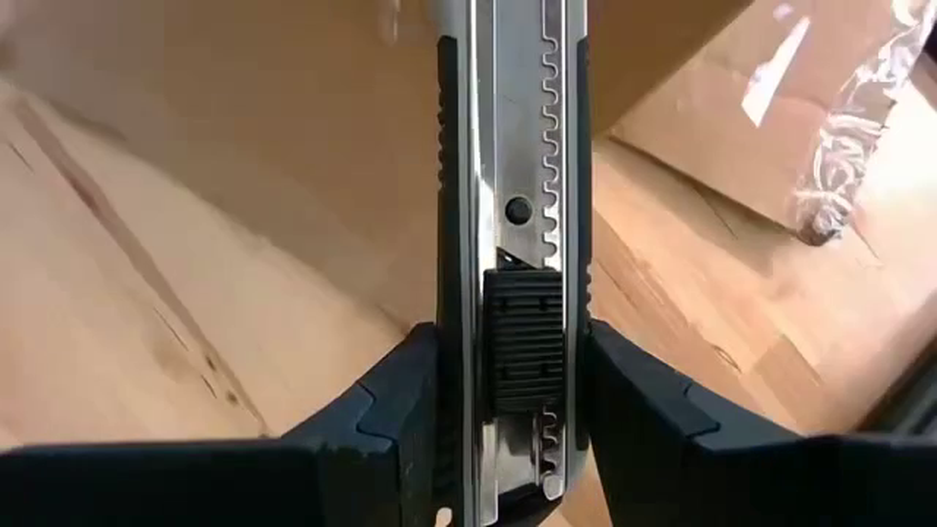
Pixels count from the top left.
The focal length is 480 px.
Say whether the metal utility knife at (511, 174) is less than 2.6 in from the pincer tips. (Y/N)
Y.
